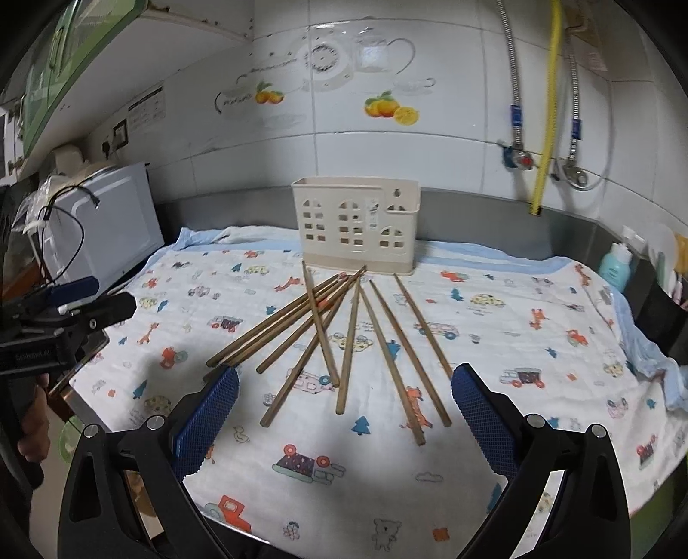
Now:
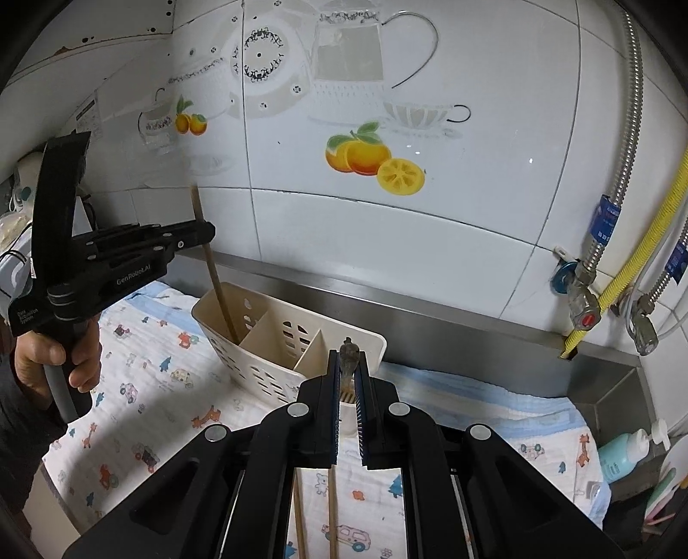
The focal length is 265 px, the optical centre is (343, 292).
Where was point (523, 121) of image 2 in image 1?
[460, 80]
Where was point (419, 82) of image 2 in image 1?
[408, 70]
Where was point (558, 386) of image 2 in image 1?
[543, 246]
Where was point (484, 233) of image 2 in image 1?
[455, 139]
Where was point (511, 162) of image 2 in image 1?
[458, 100]
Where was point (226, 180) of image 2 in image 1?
[298, 130]
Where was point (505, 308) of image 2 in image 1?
[483, 185]
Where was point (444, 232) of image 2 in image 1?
[433, 142]
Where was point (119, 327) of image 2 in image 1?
[177, 263]
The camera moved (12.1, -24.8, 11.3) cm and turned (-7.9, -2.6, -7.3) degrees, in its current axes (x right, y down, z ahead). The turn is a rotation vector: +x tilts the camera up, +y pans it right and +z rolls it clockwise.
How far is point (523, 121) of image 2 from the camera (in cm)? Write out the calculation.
In image 1: (460, 80)
Lens distortion: too large to triangulate
Depth by eye: about 15.2 cm
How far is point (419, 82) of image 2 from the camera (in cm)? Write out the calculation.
In image 1: (408, 70)
Lens distortion: too large to triangulate
Depth by eye: about 16.6 cm
